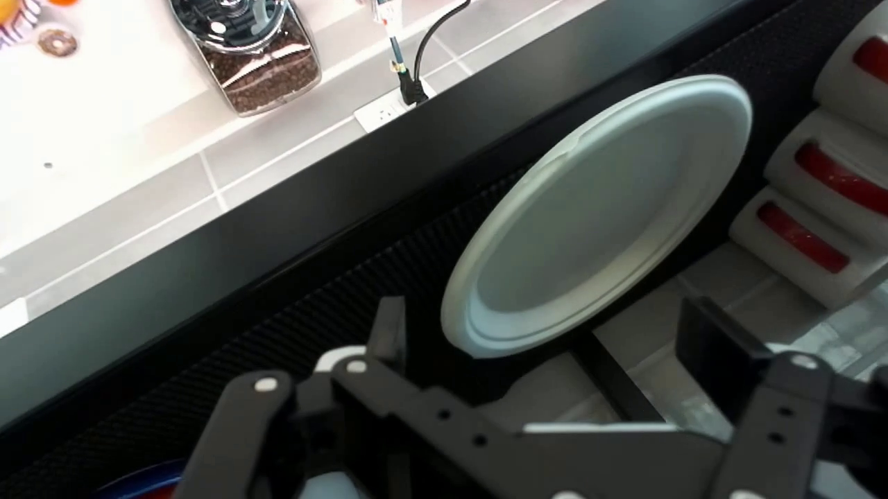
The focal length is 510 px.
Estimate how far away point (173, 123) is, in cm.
81.0
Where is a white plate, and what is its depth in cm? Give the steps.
Position in the image: (597, 215)
Opposite edges: (455, 346), (737, 82)
Size in the image = sqrt((737 - 455)^2 + (346 - 82)^2) = 386 px
Actual size: about 20.3 cm
Distance from the camera = focal length * actual size / size in the image = 510 * 20.3 / 386 = 26.8 cm
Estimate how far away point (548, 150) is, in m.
0.246
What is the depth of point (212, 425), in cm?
9.5
